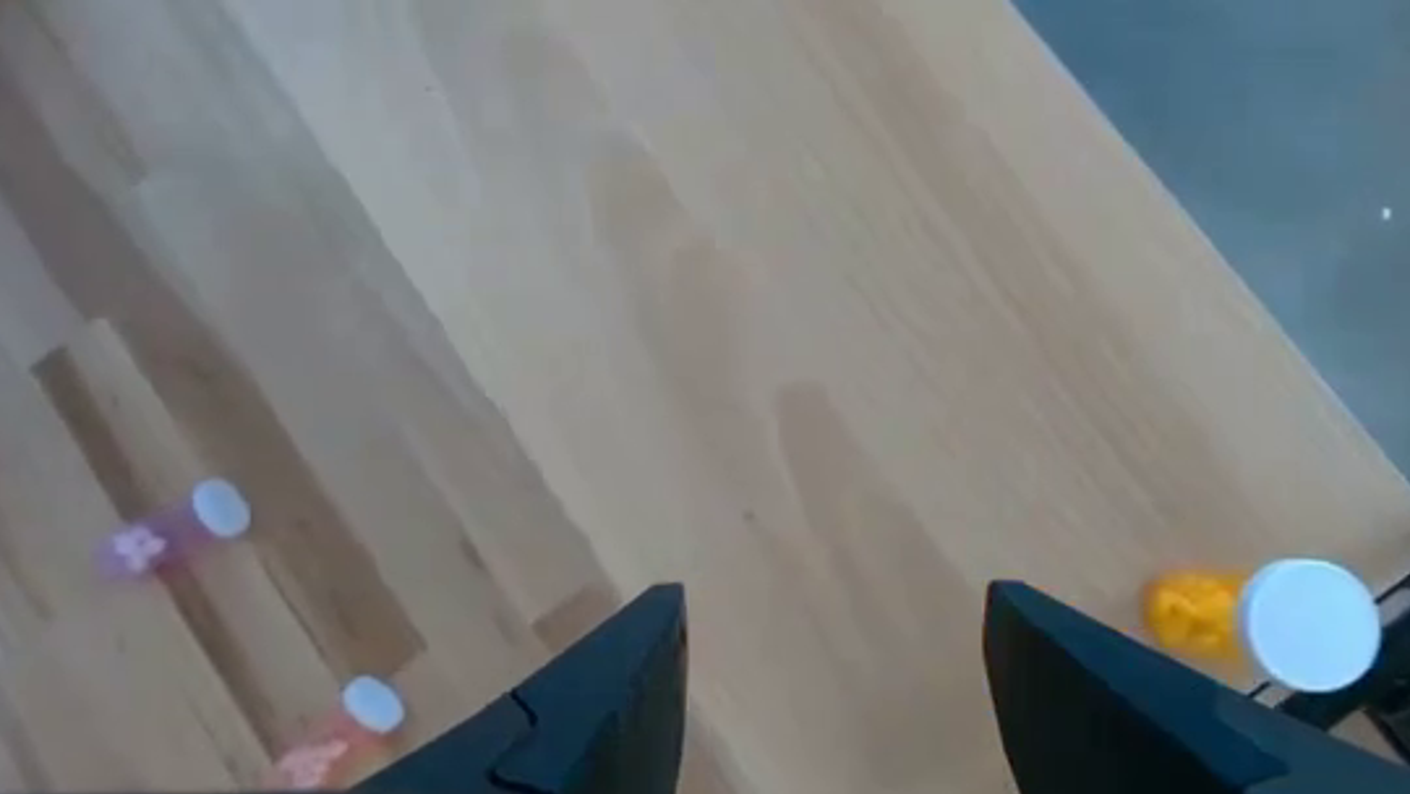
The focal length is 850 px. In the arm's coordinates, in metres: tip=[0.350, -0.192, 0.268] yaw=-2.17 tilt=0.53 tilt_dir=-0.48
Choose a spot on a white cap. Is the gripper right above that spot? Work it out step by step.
White cap: at (1312, 625)
Going straight down, the gripper lands at: (840, 614)
Offset right in the picture ~ 0.095 m
Offset up in the picture ~ -0.002 m
Picture right, in the arm's axes = (cos(yaw), sin(yaw)) = (cos(-2.17), sin(-2.17)) = (-0.564, -0.826)
Picture up, in the arm's axes = (-sin(yaw), cos(yaw)) = (0.826, -0.564)
Move = offset right * picture right + offset up * picture up = 0.095 * (-0.564, -0.826) + (-0.002) * (0.826, -0.564) = (-0.055, -0.077) m
Goal = tip + move = (0.350, -0.192) + (-0.055, -0.077) = (0.295, -0.269) m
Distance to move = sqrt((-0.055)**2 + (-0.077)**2) = 0.095 m
Lined up (within 0.02 m)? 0.095 >= 0.02, so no
